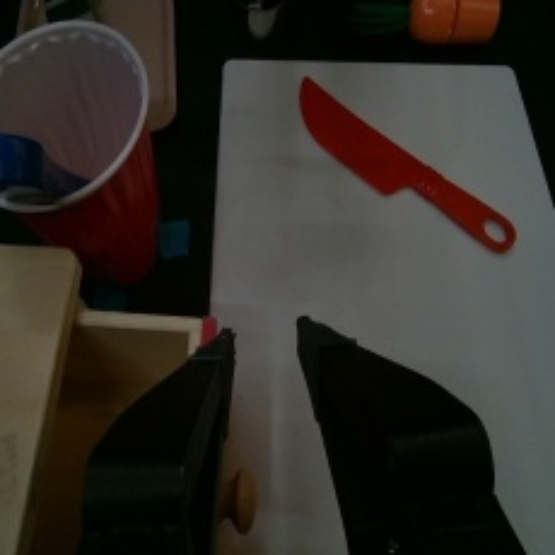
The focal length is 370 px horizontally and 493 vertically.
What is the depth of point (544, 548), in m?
0.20
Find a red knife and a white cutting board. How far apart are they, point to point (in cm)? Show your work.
Red knife: pixel (375, 158), depth ≈ 28.2 cm
White cutting board: pixel (298, 232), depth ≈ 26.2 cm
Gap across the image ≈ 7.5 cm
Depth gap = 28.2 - 26.2 = 2.0 cm
Straight-line distance = √(gap across the image² + depth gap²) = √(7.5² + 2.0²) = 7.8 cm
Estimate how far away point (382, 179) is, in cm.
27.6
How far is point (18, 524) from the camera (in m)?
0.12
